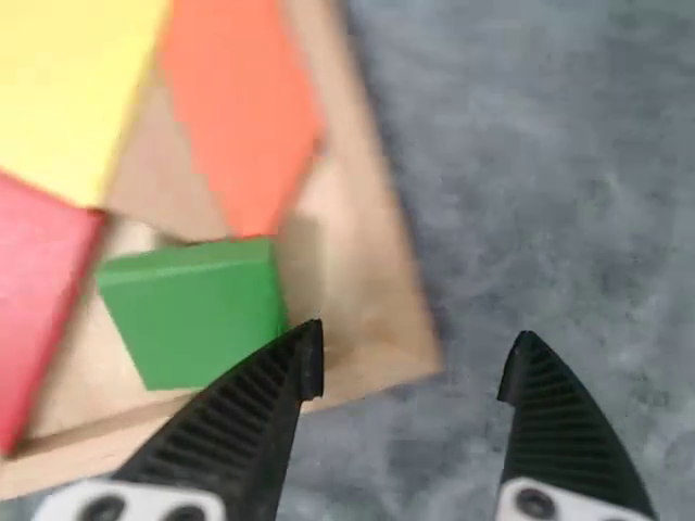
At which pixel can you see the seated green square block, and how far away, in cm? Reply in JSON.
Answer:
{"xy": [197, 308], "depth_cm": 10.8}

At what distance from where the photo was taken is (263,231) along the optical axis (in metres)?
0.11

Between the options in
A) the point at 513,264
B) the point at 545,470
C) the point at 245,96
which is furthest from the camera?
the point at 513,264

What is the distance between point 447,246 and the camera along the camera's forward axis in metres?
0.12

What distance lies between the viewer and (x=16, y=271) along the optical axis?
108mm

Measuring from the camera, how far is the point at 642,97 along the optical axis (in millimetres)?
117

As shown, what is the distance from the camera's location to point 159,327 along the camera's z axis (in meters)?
0.11

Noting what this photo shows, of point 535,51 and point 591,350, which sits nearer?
point 535,51

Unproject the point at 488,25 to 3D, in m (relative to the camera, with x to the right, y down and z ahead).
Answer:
(0.029, -0.053, 0.110)

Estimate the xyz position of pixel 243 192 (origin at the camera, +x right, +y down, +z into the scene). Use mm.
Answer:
(-25, -15, 107)

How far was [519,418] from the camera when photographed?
0.307 ft

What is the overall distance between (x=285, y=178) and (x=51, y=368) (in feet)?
0.25

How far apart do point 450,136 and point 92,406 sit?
0.11 meters

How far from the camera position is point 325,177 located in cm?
11.5

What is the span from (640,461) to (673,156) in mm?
88

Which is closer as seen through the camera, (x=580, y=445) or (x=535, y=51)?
(x=580, y=445)

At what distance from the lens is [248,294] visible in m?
0.11

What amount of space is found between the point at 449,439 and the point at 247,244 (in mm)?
78
